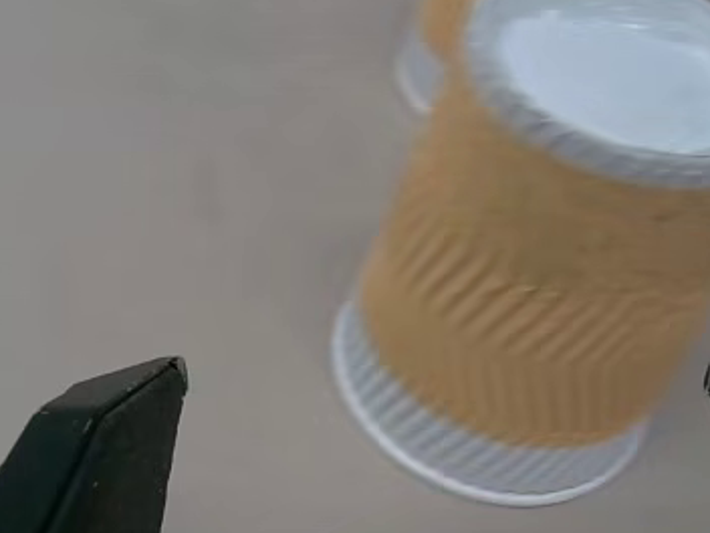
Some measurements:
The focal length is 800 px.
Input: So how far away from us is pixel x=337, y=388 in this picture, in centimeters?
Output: About 16.9 centimeters.
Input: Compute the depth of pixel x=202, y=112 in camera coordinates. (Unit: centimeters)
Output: Pixel x=202, y=112 sits about 22.5 centimeters away.
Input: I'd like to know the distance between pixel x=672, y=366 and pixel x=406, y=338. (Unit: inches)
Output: Around 2.1 inches, point to point.
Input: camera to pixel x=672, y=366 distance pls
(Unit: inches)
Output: Around 6.1 inches.
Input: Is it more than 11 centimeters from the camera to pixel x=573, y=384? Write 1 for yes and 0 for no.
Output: 1
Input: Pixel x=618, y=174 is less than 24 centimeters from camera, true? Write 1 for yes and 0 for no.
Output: 1
